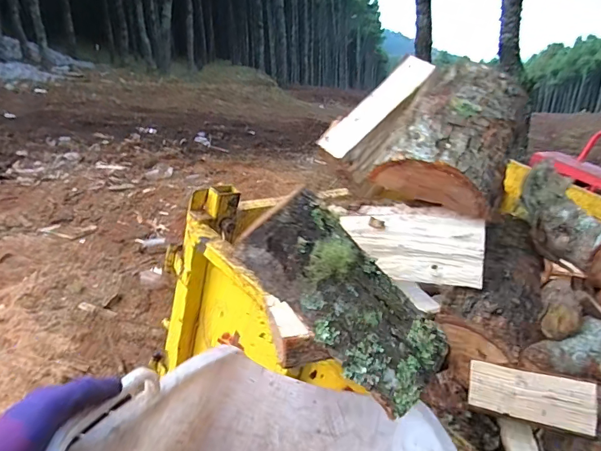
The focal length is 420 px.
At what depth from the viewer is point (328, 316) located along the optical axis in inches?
14.73

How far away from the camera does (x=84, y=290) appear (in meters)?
2.240

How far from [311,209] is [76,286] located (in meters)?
2.209

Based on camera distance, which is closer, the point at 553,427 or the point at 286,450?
the point at 286,450

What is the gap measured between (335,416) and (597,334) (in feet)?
2.737

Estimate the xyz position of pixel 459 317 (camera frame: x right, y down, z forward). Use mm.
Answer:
(198, 115, 513)

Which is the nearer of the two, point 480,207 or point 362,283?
point 362,283

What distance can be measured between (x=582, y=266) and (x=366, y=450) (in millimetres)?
343

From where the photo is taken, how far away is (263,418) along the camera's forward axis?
21.32 inches

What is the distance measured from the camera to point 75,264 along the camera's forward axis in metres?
2.373

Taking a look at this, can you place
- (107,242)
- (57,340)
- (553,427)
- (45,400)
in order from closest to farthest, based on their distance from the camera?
(45,400)
(553,427)
(57,340)
(107,242)

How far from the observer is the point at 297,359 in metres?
0.502

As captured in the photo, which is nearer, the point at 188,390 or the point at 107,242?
the point at 188,390

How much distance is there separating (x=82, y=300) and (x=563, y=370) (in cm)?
210.8

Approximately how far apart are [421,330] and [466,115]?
253 millimetres

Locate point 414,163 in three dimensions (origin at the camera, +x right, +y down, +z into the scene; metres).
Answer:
(0.126, -0.069, 0.460)

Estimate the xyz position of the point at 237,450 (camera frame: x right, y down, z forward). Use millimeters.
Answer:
(-76, 273, 506)

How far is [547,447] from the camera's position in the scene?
0.858 metres

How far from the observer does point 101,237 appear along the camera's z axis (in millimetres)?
2675

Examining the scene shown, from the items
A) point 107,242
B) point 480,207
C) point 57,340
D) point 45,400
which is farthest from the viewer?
point 107,242

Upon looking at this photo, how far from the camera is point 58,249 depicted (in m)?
2.436

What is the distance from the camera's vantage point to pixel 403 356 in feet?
1.304

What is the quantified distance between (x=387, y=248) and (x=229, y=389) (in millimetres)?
280
